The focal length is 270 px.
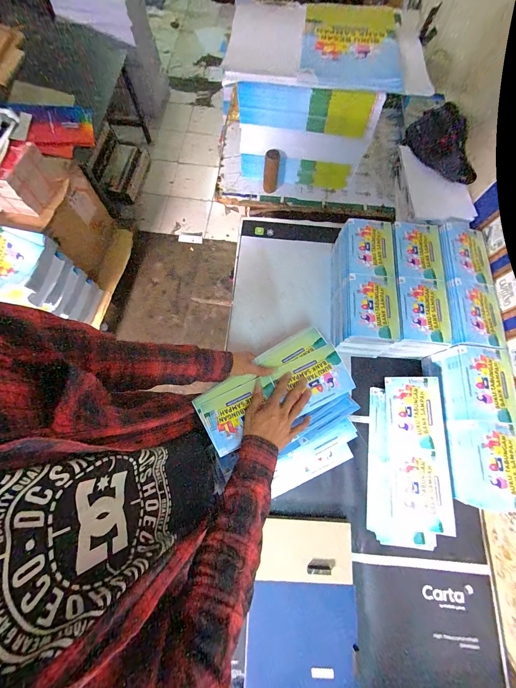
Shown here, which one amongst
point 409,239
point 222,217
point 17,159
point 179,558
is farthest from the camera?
point 222,217

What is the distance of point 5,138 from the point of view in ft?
3.368

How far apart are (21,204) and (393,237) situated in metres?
1.398

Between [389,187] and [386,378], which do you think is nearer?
[386,378]

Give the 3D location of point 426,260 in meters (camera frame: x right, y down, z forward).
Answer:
(0.407, -0.203, 0.645)

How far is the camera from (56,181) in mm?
1109

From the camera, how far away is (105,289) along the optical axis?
60.73 inches

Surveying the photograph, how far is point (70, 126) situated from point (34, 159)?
1.538 feet

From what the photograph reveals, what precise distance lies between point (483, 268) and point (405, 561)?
69.9cm

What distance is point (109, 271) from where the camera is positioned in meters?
1.534

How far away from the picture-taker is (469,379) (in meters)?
0.558

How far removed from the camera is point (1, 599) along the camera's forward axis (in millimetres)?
165

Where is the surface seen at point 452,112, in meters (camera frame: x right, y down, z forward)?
(0.561, -0.667, 0.769)

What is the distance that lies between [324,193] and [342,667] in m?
1.147

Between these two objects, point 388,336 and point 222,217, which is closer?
point 388,336

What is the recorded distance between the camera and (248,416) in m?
0.495

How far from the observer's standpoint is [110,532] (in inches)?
10.15

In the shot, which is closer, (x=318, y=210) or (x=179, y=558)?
(x=179, y=558)

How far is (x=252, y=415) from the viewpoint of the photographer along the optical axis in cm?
49.1

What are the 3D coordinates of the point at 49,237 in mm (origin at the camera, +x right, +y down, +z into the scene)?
(-881, -449, 1125)

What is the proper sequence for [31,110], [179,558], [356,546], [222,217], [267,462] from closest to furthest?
[179,558], [267,462], [356,546], [31,110], [222,217]

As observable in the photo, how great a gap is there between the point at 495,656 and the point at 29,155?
6.406ft

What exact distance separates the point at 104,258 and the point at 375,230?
146.6cm
